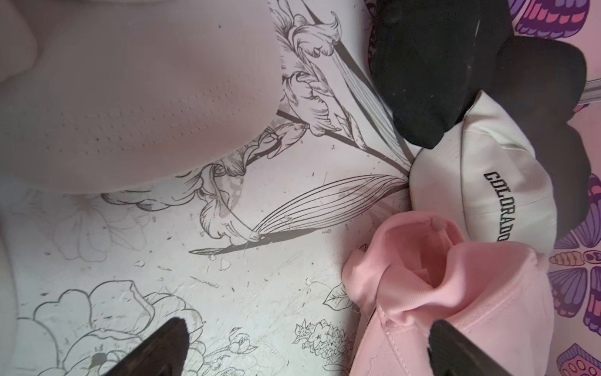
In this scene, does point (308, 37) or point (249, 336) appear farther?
point (308, 37)

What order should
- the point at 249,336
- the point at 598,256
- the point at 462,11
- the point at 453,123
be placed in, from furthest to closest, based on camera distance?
the point at 598,256
the point at 453,123
the point at 462,11
the point at 249,336

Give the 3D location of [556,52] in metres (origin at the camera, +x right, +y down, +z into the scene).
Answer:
(0.331, -0.163, 0.310)

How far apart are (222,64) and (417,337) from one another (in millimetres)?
228

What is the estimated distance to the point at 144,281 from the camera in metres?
0.146

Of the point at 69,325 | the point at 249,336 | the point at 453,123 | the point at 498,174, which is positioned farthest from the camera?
the point at 498,174

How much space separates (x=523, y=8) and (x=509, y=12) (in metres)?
0.091

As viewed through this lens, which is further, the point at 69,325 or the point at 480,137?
the point at 480,137

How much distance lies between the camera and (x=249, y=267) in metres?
0.178

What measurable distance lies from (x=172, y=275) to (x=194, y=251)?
0.017 meters

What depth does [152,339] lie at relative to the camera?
0.259ft

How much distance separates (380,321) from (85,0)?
25.1cm

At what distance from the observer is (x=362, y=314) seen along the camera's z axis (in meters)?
0.226

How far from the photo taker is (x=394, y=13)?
0.636 ft

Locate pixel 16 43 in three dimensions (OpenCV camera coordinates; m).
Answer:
(-0.111, -0.053, 0.102)

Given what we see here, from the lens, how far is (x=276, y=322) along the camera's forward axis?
0.622ft

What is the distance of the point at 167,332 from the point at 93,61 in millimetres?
115

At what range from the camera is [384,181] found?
251mm

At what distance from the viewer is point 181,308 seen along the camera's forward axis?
0.511ft

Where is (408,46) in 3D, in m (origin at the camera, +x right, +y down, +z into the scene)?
(0.087, -0.106, 0.199)

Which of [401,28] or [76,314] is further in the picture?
[401,28]

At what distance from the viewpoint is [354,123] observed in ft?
0.750

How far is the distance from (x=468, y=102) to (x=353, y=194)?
0.206 meters
